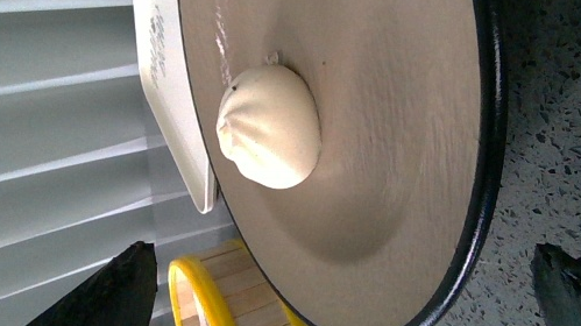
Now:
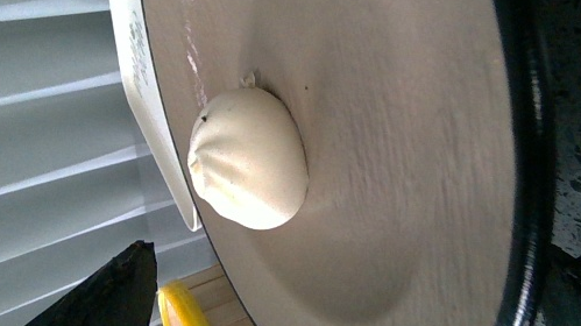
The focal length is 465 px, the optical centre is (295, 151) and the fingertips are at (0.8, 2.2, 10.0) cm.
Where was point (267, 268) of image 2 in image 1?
[281, 225]
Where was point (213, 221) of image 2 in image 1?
[235, 183]
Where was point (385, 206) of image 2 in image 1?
[387, 159]
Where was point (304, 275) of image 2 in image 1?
[314, 228]
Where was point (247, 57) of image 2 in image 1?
[271, 39]
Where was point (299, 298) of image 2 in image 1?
[309, 249]
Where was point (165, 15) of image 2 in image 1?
[199, 3]
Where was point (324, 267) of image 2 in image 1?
[332, 219]
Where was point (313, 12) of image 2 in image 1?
out of view
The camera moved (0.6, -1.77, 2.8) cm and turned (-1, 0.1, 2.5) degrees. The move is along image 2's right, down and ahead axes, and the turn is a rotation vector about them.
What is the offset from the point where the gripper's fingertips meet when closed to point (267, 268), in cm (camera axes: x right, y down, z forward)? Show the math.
Same point in image 1: (281, 225)
Lens distortion: small
With the camera's turn undone = (281, 225) rotated by (1, -0.1, -2.5) degrees = (283, 217)
Shift in y = 217 - 268 = -51 px
Pixels from centre = 217 - 151 = 66 px
Depth = (focal length * move down - pixels from centre * move ahead) / shift = (465 * (-1.77) - 66 * 2.8) / (-51) = (-823.05 - 184.8) / (-51) = -1007.85 / (-51) = 19.8 cm
Right of the camera = (x - centre x) * depth / focal length = (267 - 295) * 19.8 / 465 = -1.2 cm
Down from the camera = (y - centre y) * depth / focal length = (268 - 151) * 19.8 / 465 = 5.0 cm
From the fingertips = (right, down, depth) - fingertips = (-1.2, 5.0, 19.8) - (0.8, 2.2, 10.0) = (-2.0, 2.8, 9.8) cm
Would closing now pinch that exact spot? no
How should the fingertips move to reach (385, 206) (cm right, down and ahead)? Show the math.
Same point in image 1: (387, 159)
Lens distortion: small
With the camera's turn undone = (387, 159) rotated by (1, -0.1, -2.5) degrees = (386, 147)
Shift in y = 147 - 206 = -59 px
Pixels from centre = 147 - 151 = -4 px
Depth = (focal length * move down - pixels from centre * move ahead) / shift = (465 * (-1.77) - (-4) * 2.8) / (-59) = (-823.05 - (-11.2)) / (-59) = -811.85 / (-59) = 13.8 cm
Right of the camera = (x - centre x) * depth / focal length = (385 - 295) * 13.8 / 465 = 2.7 cm
Down from the camera = (y - centre y) * depth / focal length = (206 - 151) * 13.8 / 465 = 1.6 cm
From the fingertips = (right, down, depth) - fingertips = (2.7, 1.6, 13.8) - (0.8, 2.2, 10.0) = (1.9, -0.6, 3.8) cm
Would closing now pinch that exact spot? no
